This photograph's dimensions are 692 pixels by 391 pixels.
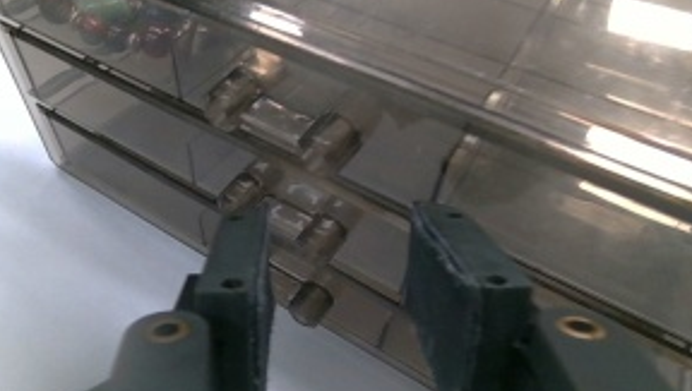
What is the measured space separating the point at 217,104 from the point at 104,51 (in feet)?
0.177

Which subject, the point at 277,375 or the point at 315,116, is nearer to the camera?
the point at 315,116

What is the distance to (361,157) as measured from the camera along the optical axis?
115mm

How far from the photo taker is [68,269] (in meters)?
0.176

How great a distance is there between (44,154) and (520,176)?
0.194 meters

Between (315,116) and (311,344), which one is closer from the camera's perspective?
(315,116)

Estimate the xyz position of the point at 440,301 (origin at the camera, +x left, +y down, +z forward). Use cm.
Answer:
(-1.5, 1.7, 8.4)

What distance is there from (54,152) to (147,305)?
0.077 meters

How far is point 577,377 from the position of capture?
0.205 feet

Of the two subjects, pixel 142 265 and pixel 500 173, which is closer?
pixel 500 173

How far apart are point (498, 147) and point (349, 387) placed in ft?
0.323

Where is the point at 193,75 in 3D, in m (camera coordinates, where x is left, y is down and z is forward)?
(0.038, -0.030, 0.128)

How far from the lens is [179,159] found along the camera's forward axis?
0.153 m

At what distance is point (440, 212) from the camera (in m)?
0.091

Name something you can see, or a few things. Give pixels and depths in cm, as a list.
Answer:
- front-wall latches [291,130]: 11.1 cm

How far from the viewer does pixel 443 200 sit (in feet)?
0.300

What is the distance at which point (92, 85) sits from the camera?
152 millimetres

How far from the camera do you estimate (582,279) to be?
0.105m
